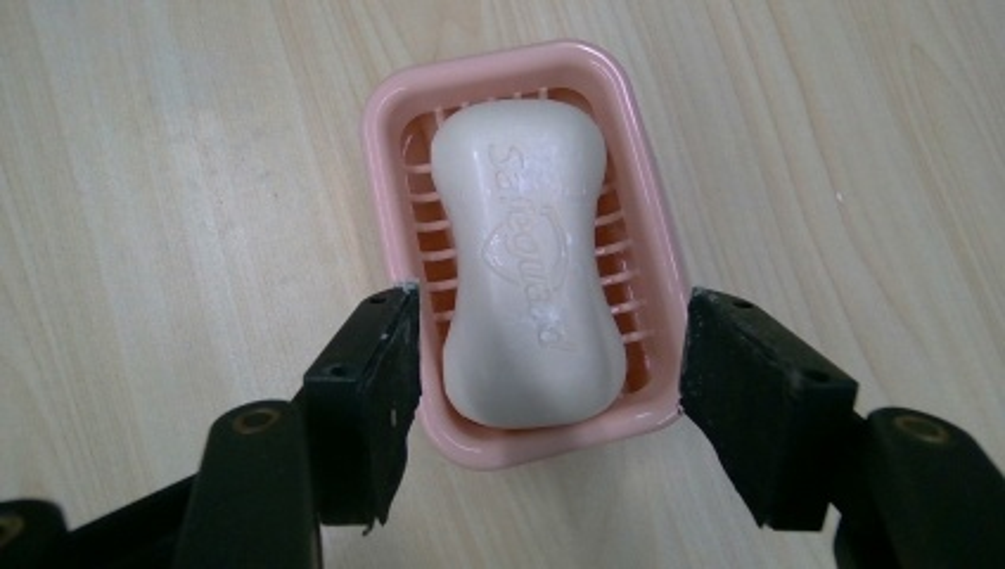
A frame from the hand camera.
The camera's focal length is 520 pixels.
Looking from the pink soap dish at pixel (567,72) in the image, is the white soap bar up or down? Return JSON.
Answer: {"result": "down"}
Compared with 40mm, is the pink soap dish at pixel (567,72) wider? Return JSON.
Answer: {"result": true}
